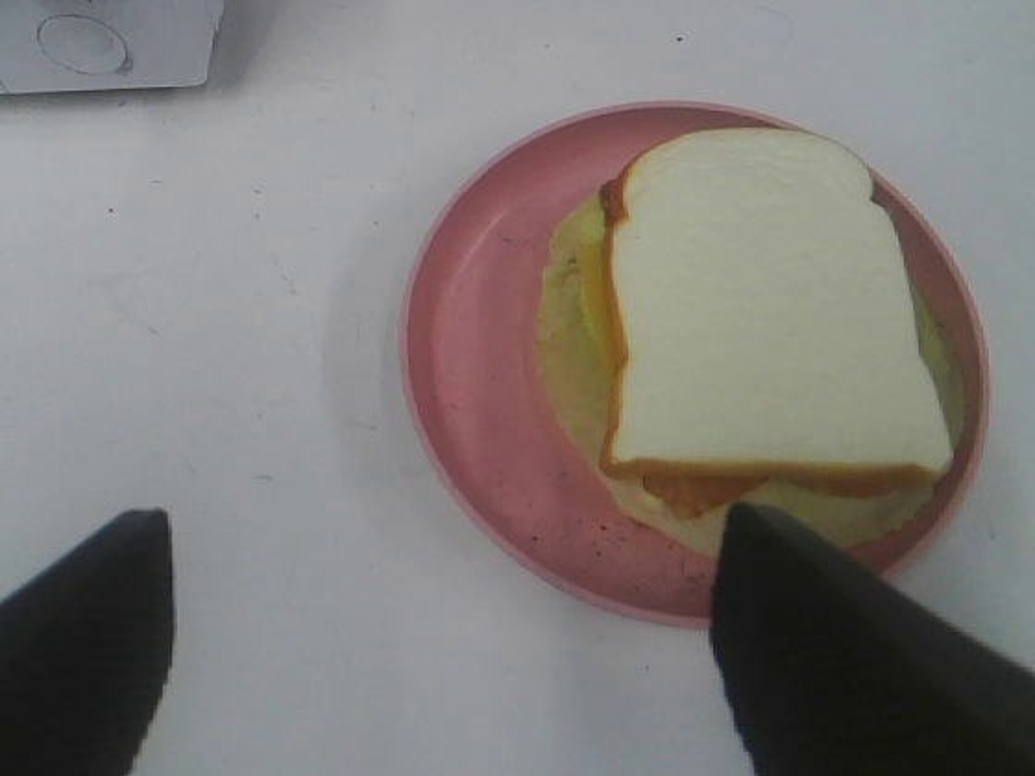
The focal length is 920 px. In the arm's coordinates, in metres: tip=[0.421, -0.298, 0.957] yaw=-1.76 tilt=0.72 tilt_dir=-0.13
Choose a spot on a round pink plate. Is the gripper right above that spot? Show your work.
Round pink plate: pixel (472, 372)
Spot straight below the gripper: (461, 639)
Gap right in the picture ≈ 0.004 m
Gap up in the picture ≈ 0.100 m
Picture right, in the arm's axes = (cos(yaw), sin(yaw)) = (cos(-1.76), sin(-1.76)) = (-0.188, -0.982)
Picture up, in the arm's axes = (-sin(yaw), cos(yaw)) = (0.982, -0.188)
Move = gap right × picture right + gap up × picture up = 0.004 × (-0.188, -0.982) + 0.100 × (0.982, -0.188) = (0.097, -0.023) m
Goal = tip + move = (0.421, -0.298) + (0.097, -0.023) = (0.518, -0.321) m
Length of the move = √(0.097² + (-0.023)²) = 0.100 m
Lined up (within 0.02 m)? 0.100 ≥ 0.02, so no
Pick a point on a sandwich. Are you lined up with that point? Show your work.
Sandwich: pixel (767, 342)
Spot straight below the gripper: (461, 639)
Gap right in the picture ≈ 0.105 m
Gap up in the picture ≈ 0.092 m
Picture right, in the arm's axes = (cos(yaw), sin(yaw)) = (cos(-1.76), sin(-1.76)) = (-0.188, -0.982)
Picture up, in the arm's axes = (-sin(yaw), cos(yaw)) = (0.982, -0.188)
Move = gap right × picture right + gap up × picture up = 0.105 × (-0.188, -0.982) + 0.092 × (0.982, -0.188) = (0.071, -0.120) m
Goal = tip + move = (0.421, -0.298) + (0.071, -0.120) = (0.492, -0.418) m
Length of the move = √(0.071² + (-0.120)²) = 0.139 m
Lined up (within 0.02 m)? 0.139 ≥ 0.02, so no
